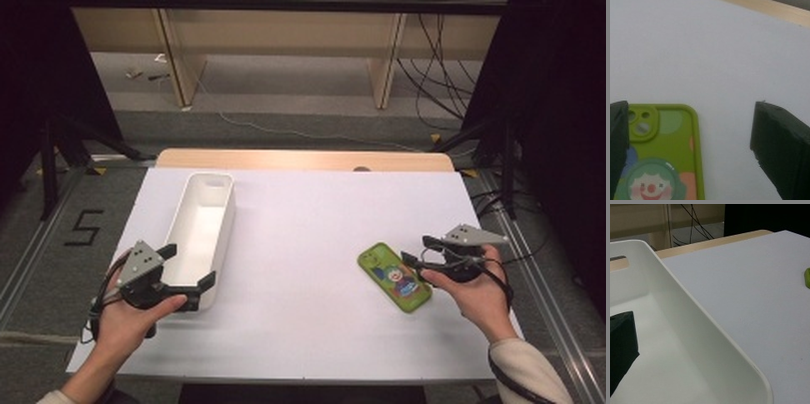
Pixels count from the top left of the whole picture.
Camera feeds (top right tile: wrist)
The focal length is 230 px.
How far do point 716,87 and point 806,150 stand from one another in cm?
17.8

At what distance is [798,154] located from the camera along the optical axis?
7.8 centimetres

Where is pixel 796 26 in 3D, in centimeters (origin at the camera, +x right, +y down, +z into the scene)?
(11.9, -10.4, 35.2)

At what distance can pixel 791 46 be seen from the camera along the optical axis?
0.317 meters

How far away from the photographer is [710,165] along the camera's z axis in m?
0.189

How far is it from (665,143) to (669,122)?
21 mm

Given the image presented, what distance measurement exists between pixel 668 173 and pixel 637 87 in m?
0.107

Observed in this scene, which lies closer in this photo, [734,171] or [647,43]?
[734,171]

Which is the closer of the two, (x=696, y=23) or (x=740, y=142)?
(x=740, y=142)

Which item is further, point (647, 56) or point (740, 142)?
point (647, 56)

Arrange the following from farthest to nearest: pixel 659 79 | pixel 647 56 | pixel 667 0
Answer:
1. pixel 667 0
2. pixel 647 56
3. pixel 659 79

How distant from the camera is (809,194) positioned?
80 millimetres

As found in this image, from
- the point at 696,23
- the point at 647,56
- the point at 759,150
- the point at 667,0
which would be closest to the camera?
the point at 759,150

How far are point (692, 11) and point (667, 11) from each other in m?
0.039

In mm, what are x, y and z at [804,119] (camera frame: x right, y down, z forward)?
(86, 18, 236)

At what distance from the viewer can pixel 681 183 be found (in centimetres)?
16.3

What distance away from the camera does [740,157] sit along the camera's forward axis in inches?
7.81

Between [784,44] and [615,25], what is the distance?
22.7cm

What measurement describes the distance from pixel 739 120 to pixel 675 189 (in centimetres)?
9.4

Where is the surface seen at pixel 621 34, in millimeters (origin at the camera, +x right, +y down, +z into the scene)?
(-118, -87, 295)

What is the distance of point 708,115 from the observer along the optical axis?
22.4 centimetres

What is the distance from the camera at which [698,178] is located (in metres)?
0.167

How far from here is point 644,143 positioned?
7.12 inches
